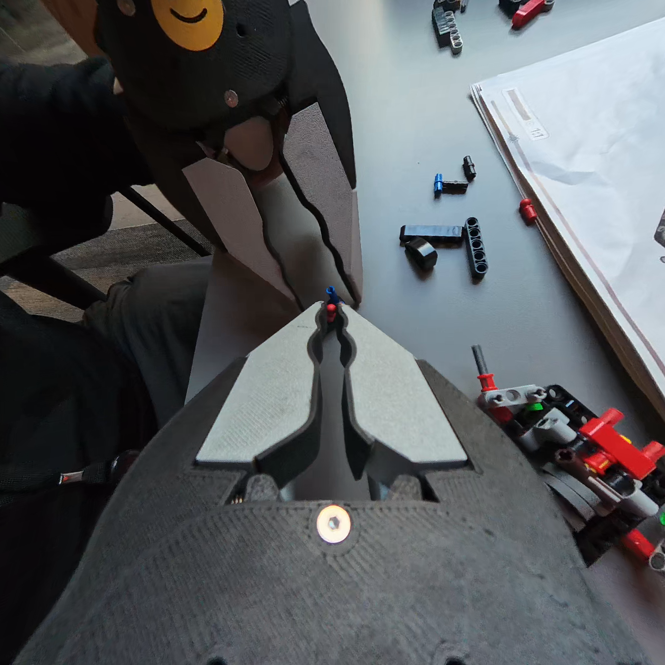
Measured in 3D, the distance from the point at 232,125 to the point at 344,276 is 0.089m.
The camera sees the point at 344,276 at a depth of 0.162m.
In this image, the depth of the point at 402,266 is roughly 0.182m.
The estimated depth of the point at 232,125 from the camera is 0.130m.
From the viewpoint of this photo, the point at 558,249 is 0.159m away.
